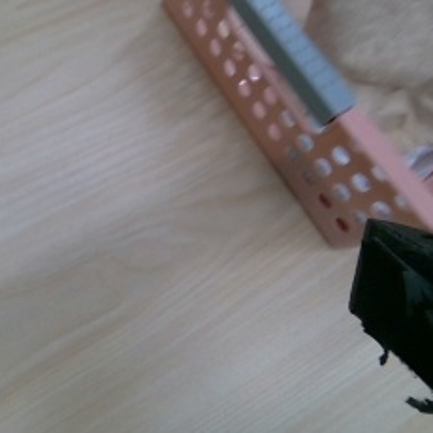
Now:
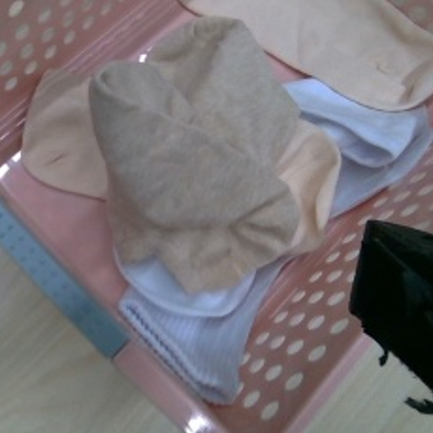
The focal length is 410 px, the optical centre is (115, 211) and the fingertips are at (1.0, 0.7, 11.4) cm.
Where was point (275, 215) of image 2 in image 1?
out of view
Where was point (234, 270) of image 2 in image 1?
[403, 141]
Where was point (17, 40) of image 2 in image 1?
out of view
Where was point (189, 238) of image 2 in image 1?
[372, 97]
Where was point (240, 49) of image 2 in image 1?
out of view
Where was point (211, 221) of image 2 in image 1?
[405, 75]
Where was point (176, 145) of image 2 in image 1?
out of view
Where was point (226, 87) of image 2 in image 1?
out of view
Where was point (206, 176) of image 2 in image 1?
[413, 30]
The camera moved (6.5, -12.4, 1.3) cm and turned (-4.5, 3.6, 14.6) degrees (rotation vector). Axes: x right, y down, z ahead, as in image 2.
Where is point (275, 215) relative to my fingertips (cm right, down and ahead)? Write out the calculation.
In image 1: out of view, so can't triangulate
Estimated depth ≈ 19.7 cm
Right of the camera = (x - centre x) × depth / focal length = (275 - 115) × 19.7 / 410 = 7.7 cm
Down from the camera = (y - centre y) × depth / focal length = (215 - 211) × 19.7 / 410 = 0.2 cm
From the fingertips = (right, down, depth) - fingertips = (7.7, 0.2, 19.7) - (1.0, 0.7, 11.4) = (6.7, -0.5, 8.3) cm
Is that point where the fingertips would close? no
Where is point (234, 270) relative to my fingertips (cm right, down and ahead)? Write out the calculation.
In image 1: (403, 141)
Lens distortion: small
Corrected for the turn = (403, 141) rotated by (4.5, -3.6, -14.6) degrees = (342, 45)
Shift in y = 45 - 270 = -225 px
Pixels from centre = 45 - 211 = -166 px
Depth = (focal length × move down - pixels from centre × move ahead) / shift = (410 × (-12.4) - (-166) × 1.3) / (-225) = (-5084 - (-215.8)) / (-225) = -4868.2 / (-225) = 21.6 cm
Right of the camera = (x - centre x) × depth / focal length = (234 - 115) × 21.6 / 410 = 6.3 cm
Down from the camera = (y - centre y) × depth / focal length = (270 - 211) × 21.6 / 410 = 3.1 cm
From the fingertips = (right, down, depth) - fingertips = (6.3, 3.1, 21.6) - (1.0, 0.7, 11.4) = (5.3, 2.4, 10.2) cm
Is that point where the fingertips would close? no
